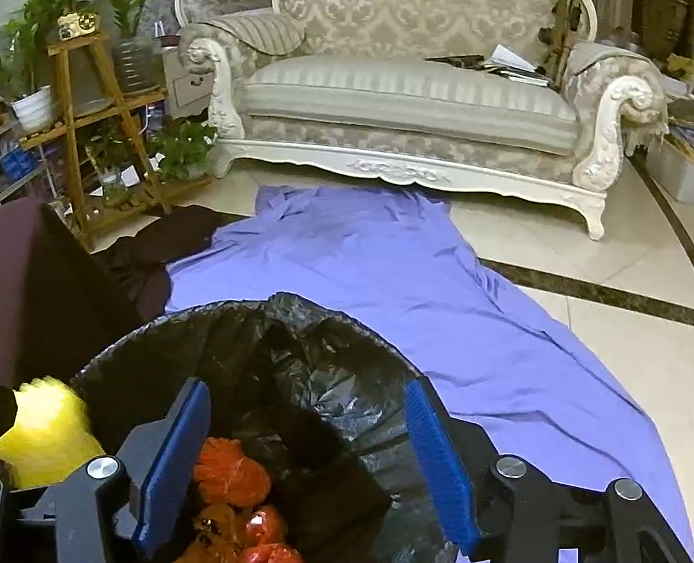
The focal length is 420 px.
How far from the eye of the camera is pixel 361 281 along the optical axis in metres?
1.194

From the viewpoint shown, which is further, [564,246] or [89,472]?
[564,246]

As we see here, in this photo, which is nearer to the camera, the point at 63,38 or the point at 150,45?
the point at 63,38

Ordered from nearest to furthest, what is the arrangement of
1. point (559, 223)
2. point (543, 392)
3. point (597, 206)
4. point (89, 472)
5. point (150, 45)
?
1. point (89, 472)
2. point (543, 392)
3. point (150, 45)
4. point (597, 206)
5. point (559, 223)

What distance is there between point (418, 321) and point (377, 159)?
0.709m

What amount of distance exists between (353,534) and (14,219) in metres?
0.406

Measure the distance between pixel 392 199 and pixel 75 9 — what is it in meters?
1.352

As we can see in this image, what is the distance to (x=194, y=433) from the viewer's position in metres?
0.094

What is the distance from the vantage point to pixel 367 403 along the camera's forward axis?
0.914 feet

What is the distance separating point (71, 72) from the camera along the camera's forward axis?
42.21 inches

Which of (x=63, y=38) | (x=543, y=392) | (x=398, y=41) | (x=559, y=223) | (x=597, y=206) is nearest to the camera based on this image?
(x=543, y=392)

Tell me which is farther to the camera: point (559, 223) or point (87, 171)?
point (559, 223)

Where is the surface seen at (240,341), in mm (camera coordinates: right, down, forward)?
(-83, 47, 318)

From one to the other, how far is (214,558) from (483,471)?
290mm

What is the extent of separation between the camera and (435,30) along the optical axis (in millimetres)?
1649

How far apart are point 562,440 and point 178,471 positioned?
0.922 meters

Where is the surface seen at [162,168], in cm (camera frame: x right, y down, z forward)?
(-69.2, -43.3, 144.1)

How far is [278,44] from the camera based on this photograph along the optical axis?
1.620 metres

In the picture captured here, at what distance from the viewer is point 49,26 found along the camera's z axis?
0.930m

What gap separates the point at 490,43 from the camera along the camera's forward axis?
1.603m

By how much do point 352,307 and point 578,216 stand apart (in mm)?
1068

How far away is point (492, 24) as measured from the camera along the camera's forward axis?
61.29 inches

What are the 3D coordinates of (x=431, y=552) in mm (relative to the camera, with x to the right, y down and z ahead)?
(46, 138, 180)
